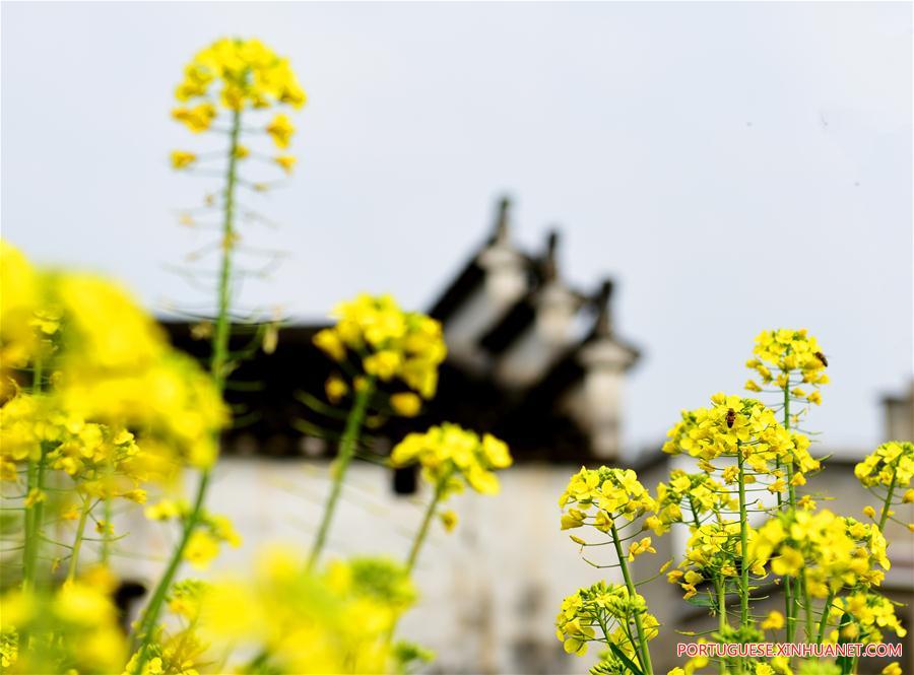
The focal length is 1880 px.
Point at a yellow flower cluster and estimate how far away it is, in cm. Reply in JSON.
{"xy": [738, 436], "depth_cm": 119.5}
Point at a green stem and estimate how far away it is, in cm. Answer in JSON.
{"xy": [219, 386], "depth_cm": 87.8}
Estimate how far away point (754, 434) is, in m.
1.200
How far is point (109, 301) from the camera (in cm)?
74.2
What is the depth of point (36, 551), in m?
0.963
